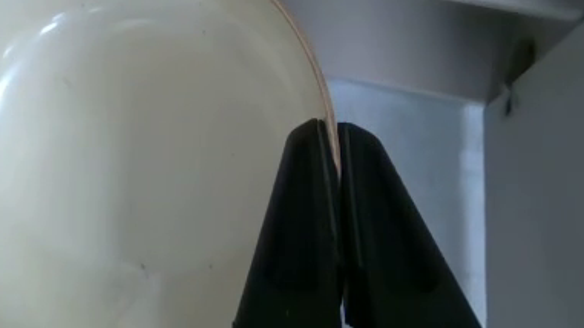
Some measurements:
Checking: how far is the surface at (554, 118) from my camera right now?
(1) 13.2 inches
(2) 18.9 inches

2

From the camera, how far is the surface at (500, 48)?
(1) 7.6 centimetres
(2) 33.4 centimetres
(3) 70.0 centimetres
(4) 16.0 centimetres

3

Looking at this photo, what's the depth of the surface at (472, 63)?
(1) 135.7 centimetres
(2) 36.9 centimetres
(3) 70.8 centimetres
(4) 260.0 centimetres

3

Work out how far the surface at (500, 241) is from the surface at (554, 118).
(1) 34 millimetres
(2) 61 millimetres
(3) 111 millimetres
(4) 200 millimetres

4

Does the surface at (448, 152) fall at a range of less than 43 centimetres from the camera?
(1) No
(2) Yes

1

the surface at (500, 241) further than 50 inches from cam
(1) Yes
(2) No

2

